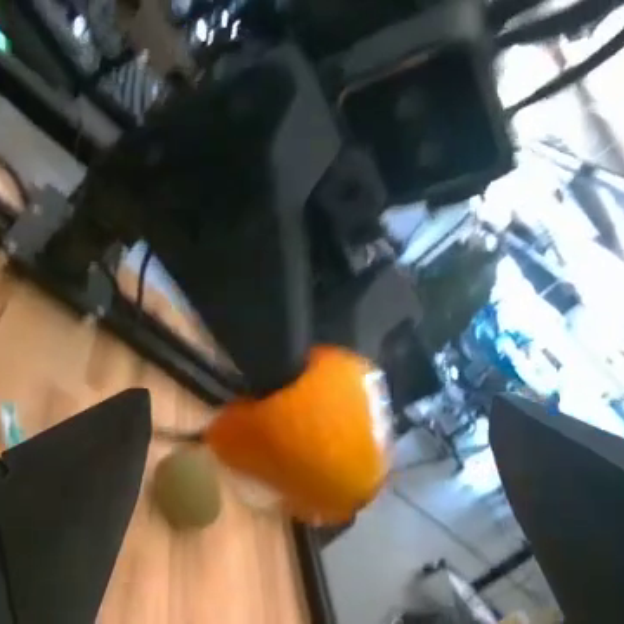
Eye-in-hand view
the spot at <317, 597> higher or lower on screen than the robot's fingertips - lower
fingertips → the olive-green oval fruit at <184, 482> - 0.405 m
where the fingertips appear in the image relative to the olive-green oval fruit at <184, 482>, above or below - above
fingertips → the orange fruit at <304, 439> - 0.015 m
